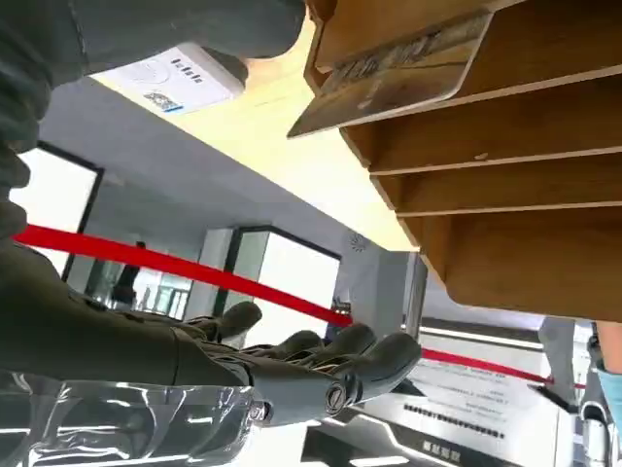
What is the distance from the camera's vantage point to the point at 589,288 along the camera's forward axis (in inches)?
7.34

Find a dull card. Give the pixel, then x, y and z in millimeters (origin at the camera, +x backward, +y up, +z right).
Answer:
(394, 70), at (-127, 49, 25)

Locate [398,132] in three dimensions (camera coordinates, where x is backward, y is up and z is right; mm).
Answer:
(-184, 44, 38)

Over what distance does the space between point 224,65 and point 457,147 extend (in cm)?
17.8

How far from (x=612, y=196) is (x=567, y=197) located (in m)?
0.01

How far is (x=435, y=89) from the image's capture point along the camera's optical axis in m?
0.11

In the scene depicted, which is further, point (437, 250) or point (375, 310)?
point (375, 310)

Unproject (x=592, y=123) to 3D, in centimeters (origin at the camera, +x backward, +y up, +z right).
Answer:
(-13.7, 3.6, 9.2)

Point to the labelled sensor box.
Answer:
(174, 74)

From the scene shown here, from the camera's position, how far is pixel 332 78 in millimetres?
150

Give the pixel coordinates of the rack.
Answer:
(567,185)

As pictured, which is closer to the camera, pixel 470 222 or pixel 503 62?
pixel 503 62

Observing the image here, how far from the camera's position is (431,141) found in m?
0.17

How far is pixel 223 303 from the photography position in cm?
381.8

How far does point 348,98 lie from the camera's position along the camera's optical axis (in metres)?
0.13

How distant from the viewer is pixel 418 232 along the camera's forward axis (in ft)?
0.68

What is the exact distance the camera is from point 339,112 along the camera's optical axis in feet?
0.41

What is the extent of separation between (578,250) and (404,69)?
13.3cm

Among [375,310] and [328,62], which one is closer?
[328,62]

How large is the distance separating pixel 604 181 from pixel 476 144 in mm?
46
